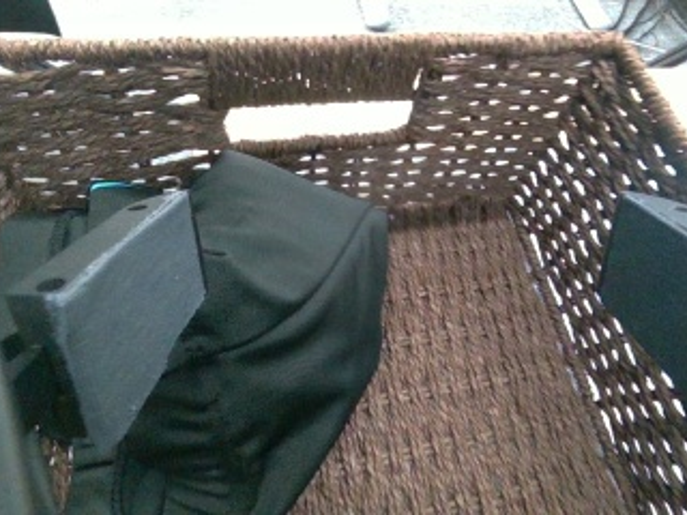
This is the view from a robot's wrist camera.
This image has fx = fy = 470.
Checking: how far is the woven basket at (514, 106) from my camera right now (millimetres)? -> 212mm
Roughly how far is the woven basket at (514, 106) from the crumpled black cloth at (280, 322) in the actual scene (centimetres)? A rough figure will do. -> 15cm
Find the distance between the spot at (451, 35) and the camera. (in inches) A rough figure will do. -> 7in
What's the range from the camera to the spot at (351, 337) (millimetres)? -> 159mm
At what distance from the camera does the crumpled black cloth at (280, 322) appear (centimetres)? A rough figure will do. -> 14cm
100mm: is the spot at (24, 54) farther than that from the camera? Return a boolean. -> True
